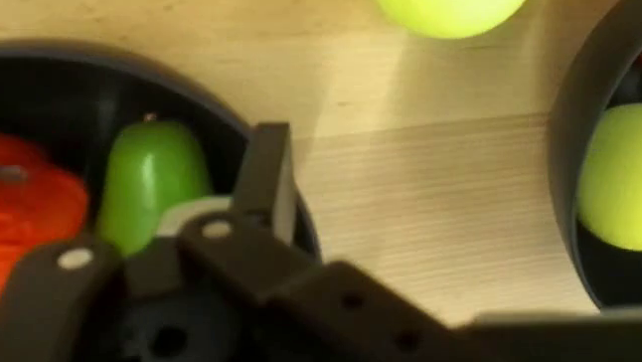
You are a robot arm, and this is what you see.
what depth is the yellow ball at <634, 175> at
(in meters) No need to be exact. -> 0.27 m
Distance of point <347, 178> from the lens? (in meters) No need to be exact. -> 0.30 m
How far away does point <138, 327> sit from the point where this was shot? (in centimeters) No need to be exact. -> 11 cm
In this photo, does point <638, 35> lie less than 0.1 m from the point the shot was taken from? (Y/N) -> N
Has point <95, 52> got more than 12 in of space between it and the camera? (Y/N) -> N
